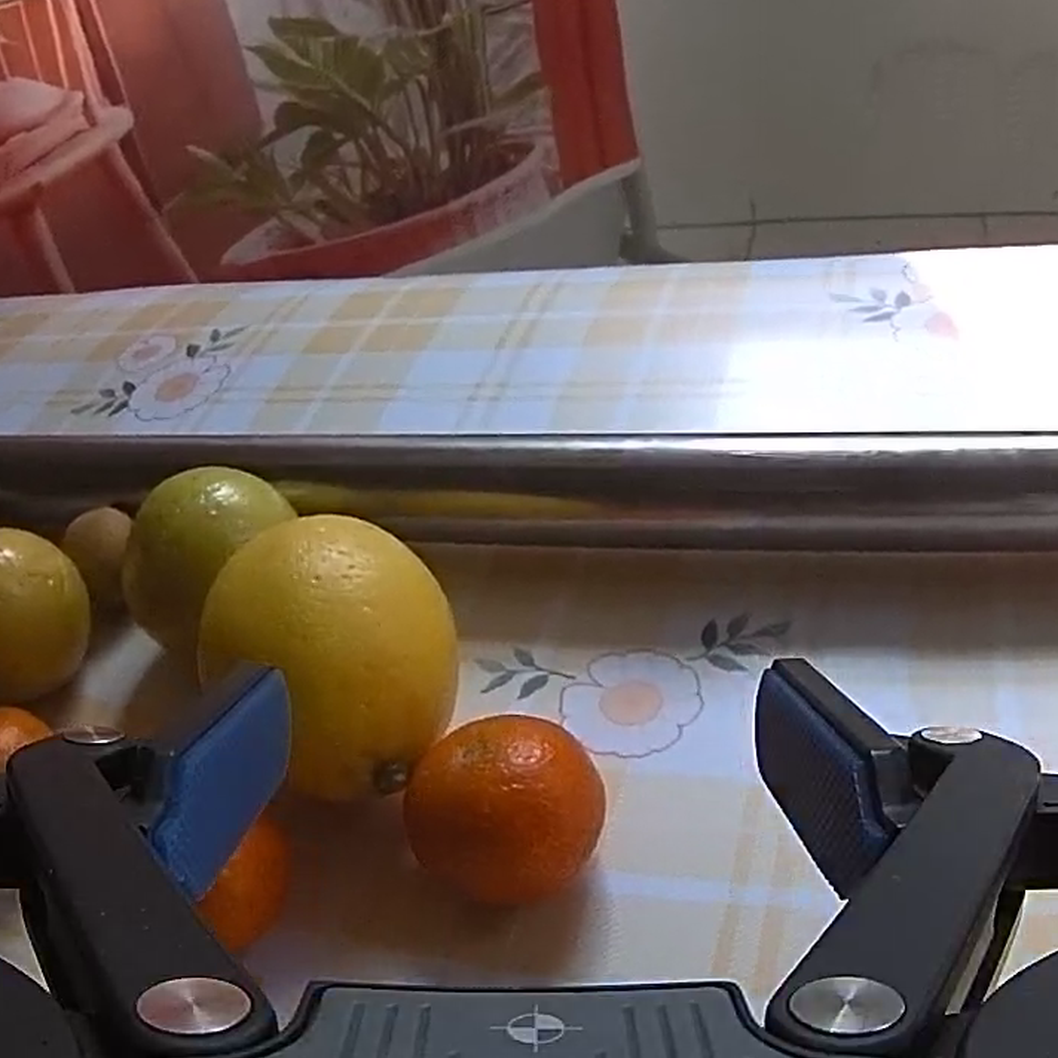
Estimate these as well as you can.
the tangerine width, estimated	36 mm
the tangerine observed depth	187 mm
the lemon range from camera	203 mm
